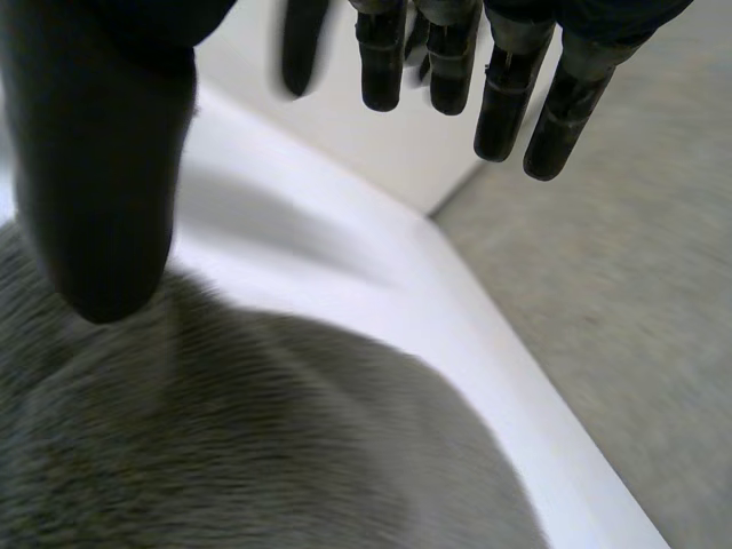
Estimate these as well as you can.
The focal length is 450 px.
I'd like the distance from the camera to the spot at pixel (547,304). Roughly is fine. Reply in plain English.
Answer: The camera is separated from the spot at pixel (547,304) by 69 cm.
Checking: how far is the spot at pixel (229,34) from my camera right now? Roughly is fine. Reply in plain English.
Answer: The spot at pixel (229,34) appears at a camera distance of 55 cm.
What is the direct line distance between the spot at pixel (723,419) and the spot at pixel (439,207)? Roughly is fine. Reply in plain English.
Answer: A straight line from the spot at pixel (723,419) to the spot at pixel (439,207) would be 55 cm long.
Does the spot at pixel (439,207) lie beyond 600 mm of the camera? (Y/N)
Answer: Y
